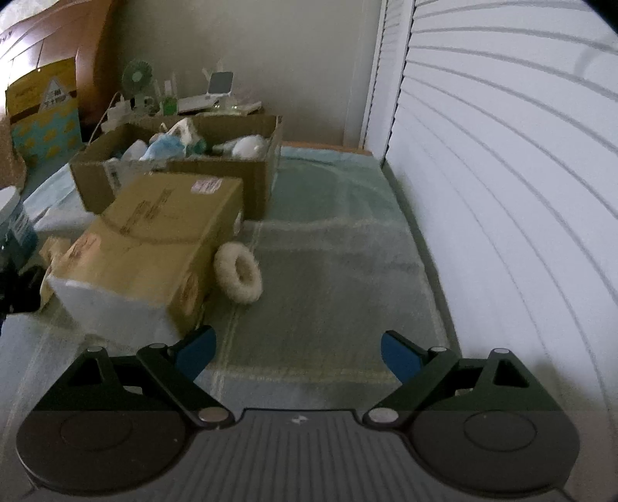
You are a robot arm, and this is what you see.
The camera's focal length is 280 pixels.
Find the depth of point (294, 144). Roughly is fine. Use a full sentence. In camera coordinates, point (294, 144) has a depth of 0.42 m.
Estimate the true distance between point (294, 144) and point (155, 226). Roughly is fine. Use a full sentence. Point (294, 144) and point (155, 226) sit about 0.32 m from each other.
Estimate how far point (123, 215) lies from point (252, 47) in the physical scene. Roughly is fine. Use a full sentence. The direct distance between point (252, 47) and point (123, 215) works out to 0.84 m.
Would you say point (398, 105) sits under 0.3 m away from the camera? No.
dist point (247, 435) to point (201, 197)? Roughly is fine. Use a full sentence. The 3D distance between point (247, 435) and point (201, 197) comes to 0.17 m.
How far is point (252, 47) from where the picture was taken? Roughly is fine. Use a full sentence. The estimated depth of point (252, 47) from the camera is 0.70 m.
